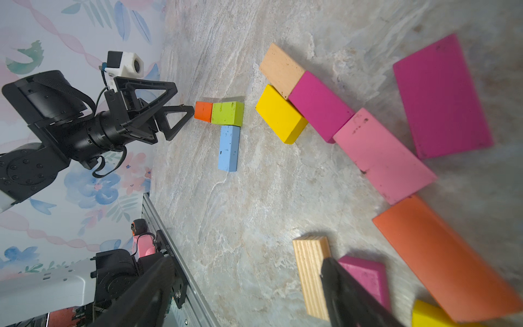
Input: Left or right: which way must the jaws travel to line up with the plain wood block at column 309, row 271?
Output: right
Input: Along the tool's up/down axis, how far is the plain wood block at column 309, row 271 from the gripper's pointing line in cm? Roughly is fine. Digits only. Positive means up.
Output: -7
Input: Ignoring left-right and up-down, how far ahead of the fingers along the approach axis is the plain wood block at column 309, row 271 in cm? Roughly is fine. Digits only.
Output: 4
